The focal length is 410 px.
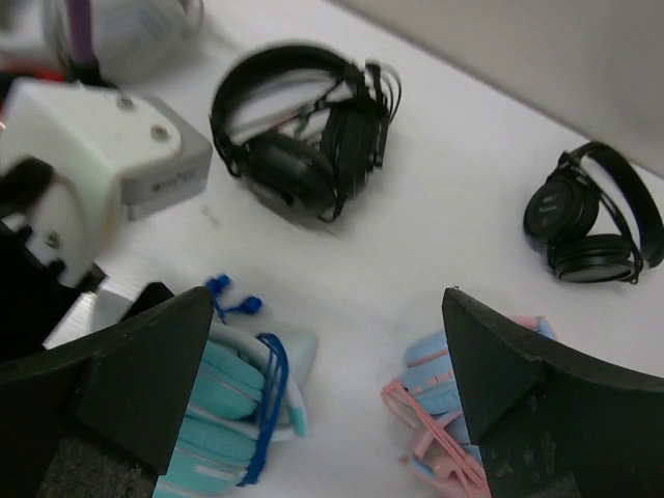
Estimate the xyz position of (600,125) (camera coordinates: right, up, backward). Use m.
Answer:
(0.304, 0.142, -0.473)

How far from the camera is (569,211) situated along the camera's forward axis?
0.382m

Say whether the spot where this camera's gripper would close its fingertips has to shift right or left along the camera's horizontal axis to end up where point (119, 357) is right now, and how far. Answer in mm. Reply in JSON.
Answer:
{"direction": "left", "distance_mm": 43}

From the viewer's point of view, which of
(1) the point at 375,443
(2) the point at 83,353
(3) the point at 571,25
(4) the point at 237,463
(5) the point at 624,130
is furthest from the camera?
(5) the point at 624,130

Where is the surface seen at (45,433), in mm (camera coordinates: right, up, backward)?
(-49, -31, -67)

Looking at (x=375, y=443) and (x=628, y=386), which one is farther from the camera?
(x=375, y=443)

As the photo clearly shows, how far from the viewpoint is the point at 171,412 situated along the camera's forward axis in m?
0.116

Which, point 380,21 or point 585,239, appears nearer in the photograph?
point 585,239

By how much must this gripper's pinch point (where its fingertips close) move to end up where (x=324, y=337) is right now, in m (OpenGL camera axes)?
(-0.009, -0.062, -0.214)

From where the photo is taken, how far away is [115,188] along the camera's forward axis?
0.135 meters

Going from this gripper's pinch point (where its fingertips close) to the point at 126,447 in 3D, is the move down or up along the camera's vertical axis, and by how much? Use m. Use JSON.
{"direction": "down", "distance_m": 0.027}

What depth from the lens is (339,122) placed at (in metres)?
0.353

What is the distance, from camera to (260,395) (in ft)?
0.955

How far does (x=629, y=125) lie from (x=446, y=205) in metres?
0.237

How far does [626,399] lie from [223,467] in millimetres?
280

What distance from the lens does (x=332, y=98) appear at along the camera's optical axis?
39.0cm

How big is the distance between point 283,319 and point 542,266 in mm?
274

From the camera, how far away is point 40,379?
0.067m

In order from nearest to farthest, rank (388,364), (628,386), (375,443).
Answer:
(628,386)
(375,443)
(388,364)

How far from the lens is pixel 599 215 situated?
0.396m

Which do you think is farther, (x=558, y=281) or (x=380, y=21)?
(x=380, y=21)

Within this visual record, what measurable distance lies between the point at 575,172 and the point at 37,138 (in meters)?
0.429

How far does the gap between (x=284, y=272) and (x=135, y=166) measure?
24.5cm

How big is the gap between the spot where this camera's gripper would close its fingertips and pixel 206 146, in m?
0.077

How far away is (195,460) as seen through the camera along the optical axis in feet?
0.867

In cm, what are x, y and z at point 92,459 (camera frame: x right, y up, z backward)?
(-4.9, -4.2, -8.0)

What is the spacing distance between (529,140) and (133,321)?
0.486m
